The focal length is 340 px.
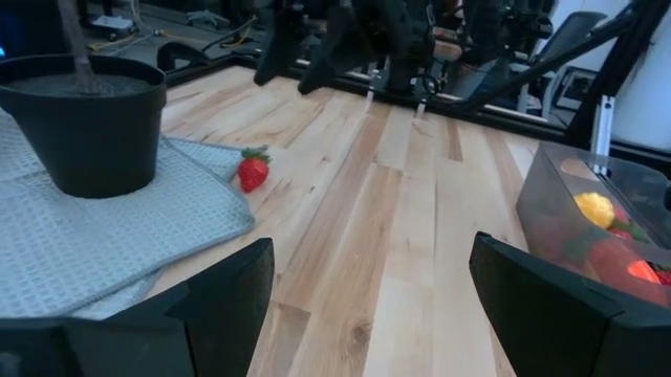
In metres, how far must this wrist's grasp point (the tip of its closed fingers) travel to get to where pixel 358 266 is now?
0.20

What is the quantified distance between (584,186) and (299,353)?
1.333 feet

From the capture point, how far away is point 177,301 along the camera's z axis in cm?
6.5

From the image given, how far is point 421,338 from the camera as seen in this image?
0.25 m

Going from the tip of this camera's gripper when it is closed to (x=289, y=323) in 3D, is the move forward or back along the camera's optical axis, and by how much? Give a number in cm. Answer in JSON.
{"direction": "forward", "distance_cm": 13.0}

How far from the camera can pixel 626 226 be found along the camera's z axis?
0.39 meters

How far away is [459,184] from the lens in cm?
46.6

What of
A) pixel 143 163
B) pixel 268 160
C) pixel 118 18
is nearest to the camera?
pixel 143 163

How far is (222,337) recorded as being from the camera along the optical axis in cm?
7.1

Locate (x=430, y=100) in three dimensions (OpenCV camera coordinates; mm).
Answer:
(194, -195, 720)

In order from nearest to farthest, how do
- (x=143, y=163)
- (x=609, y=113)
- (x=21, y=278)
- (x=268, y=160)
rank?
(x=21, y=278)
(x=143, y=163)
(x=268, y=160)
(x=609, y=113)

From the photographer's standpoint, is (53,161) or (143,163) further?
(143,163)

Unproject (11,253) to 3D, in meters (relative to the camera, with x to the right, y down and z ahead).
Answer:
(-0.232, 0.044, 0.237)

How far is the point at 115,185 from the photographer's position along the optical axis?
1.003ft

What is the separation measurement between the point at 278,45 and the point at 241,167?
0.13 metres

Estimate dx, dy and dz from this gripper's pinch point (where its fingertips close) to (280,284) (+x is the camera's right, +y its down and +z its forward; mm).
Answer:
(-56, 54, 157)

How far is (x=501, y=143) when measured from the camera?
0.64 meters

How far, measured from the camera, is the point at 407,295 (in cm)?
28.1

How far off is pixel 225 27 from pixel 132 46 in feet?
4.99

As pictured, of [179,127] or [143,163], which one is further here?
[179,127]

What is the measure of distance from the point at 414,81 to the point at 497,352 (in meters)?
0.60

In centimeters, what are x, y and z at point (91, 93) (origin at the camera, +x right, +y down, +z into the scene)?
(-21.6, -8.6, 29.3)

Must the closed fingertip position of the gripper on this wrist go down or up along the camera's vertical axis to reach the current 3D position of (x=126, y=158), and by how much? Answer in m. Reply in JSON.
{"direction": "up", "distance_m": 0.048}

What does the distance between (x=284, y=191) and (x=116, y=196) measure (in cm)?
16.0

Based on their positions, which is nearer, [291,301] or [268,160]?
[291,301]

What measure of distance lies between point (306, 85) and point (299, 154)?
0.522 feet

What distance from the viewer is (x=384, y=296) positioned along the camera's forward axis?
275mm
